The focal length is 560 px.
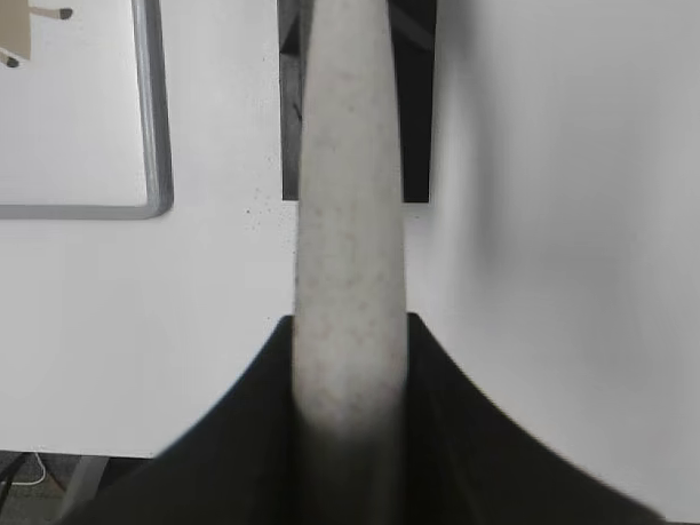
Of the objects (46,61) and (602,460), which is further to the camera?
(602,460)

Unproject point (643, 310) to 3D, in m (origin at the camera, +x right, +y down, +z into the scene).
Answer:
(0.158, 0.026, 0.304)

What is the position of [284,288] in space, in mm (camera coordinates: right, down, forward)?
(-37, 15, 317)

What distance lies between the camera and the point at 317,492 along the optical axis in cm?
8.9

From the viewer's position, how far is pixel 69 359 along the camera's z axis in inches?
13.32

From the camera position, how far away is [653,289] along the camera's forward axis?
11.83 inches

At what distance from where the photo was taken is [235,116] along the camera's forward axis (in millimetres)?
293

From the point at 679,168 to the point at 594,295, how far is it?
0.253 ft

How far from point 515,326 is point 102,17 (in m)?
0.269

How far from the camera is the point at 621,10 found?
0.262 meters

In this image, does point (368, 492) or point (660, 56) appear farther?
point (660, 56)

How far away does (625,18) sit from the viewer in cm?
26.3

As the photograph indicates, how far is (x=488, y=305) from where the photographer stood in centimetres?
31.0

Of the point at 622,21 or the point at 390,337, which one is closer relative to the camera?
the point at 390,337

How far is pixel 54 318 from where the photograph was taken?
332 mm

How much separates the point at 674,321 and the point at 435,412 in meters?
0.278
